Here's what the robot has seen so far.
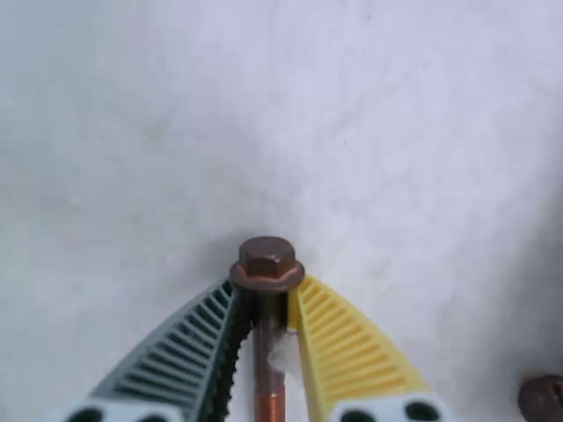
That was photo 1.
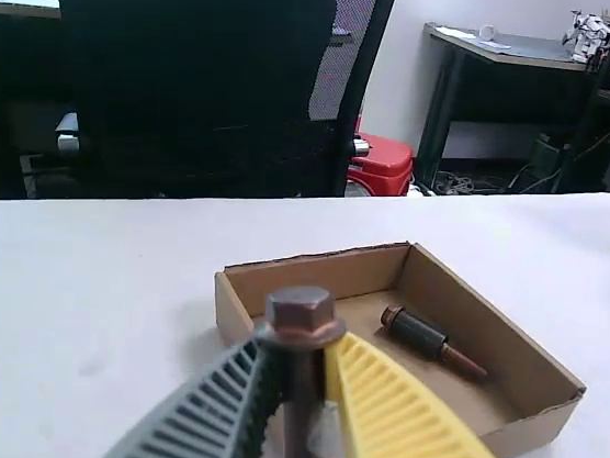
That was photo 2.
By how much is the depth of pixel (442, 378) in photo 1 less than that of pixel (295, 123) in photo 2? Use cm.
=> 64.0
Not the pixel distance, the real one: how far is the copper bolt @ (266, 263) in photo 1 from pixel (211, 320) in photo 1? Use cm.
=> 2.1
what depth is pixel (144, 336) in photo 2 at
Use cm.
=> 31.0
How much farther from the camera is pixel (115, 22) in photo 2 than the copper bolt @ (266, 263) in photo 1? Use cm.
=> 52.5
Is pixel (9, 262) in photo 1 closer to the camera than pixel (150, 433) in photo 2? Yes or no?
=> no
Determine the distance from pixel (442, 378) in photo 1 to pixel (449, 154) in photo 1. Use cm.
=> 8.0
